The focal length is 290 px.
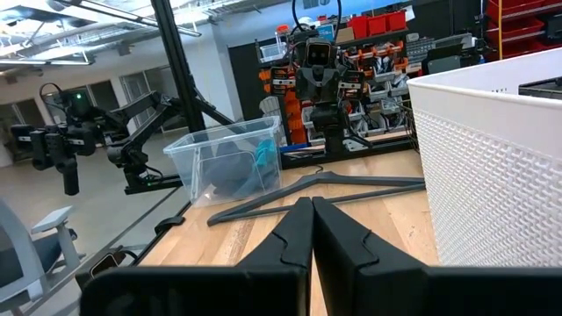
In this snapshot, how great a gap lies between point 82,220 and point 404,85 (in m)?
3.668

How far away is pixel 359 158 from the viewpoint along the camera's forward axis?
2.441 feet

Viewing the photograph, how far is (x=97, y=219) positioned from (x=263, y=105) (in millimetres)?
2287

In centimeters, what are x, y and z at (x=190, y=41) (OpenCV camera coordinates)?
(-173.3, -221.8, 529.1)

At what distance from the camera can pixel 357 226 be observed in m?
0.078

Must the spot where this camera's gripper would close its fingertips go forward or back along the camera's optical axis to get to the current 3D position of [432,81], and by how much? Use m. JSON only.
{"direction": "forward", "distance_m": 0.167}

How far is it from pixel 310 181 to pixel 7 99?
640.4 cm

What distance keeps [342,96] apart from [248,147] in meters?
0.221

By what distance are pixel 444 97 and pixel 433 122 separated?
33mm

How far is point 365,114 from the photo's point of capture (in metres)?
2.360

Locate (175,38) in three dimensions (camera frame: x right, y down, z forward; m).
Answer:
(-0.272, -0.309, 0.715)

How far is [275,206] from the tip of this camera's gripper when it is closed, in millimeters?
474

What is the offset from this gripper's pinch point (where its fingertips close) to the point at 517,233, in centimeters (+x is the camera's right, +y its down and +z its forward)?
(12.6, 2.4, 5.3)

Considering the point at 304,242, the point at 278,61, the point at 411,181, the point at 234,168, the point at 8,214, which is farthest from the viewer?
the point at 278,61

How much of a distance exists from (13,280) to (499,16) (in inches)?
225.46

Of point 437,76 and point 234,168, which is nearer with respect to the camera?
point 437,76

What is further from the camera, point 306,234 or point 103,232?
point 103,232

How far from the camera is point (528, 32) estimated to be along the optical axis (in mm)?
4088

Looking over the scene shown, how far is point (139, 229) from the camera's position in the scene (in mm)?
2730

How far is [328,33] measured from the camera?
2.155m

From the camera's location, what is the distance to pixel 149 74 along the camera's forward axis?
5286mm

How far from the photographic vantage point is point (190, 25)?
5250mm

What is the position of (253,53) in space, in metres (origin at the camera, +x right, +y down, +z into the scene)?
(-0.487, -1.772, 4.733)

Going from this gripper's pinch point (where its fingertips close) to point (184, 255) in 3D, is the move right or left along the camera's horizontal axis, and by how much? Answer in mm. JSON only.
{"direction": "left", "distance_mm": 173}

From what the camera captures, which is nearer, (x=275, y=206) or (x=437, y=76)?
(x=437, y=76)

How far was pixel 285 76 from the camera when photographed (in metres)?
0.565

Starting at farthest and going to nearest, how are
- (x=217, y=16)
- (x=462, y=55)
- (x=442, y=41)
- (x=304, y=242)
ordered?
1. (x=217, y=16)
2. (x=442, y=41)
3. (x=462, y=55)
4. (x=304, y=242)
